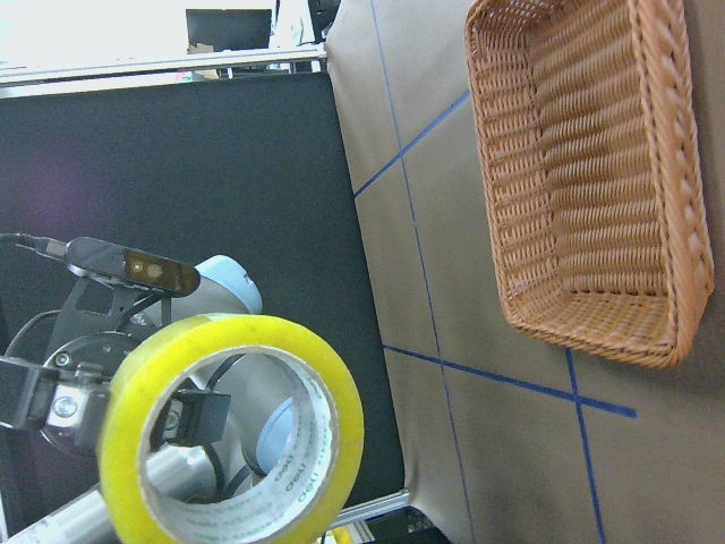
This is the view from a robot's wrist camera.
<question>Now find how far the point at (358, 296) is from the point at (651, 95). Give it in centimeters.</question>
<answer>~105.1 cm</answer>
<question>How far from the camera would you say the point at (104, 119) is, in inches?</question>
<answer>~48.9 in</answer>
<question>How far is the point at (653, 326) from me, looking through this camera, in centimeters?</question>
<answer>~42.6 cm</answer>
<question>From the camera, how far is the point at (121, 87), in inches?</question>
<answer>~49.4 in</answer>
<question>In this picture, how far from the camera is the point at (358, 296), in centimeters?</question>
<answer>~136.2 cm</answer>
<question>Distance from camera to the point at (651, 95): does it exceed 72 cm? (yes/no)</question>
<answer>No</answer>
